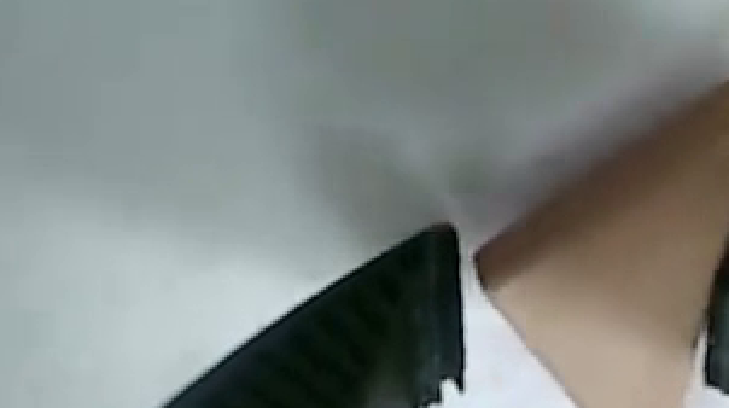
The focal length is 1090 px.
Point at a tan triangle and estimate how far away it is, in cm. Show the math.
Location: (633, 223)
Edges: (514, 223), (711, 287)
Apparent size = sqrt((711 - 514)^2 + (287 - 223)^2) = 207 px
True size ≈ 2.4 cm
Distance from the camera = focal length * true size / apparent size = 1090 * 2.4 / 207 = 12.6 cm
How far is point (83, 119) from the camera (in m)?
0.122
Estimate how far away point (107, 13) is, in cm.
11.7
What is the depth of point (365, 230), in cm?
12.9
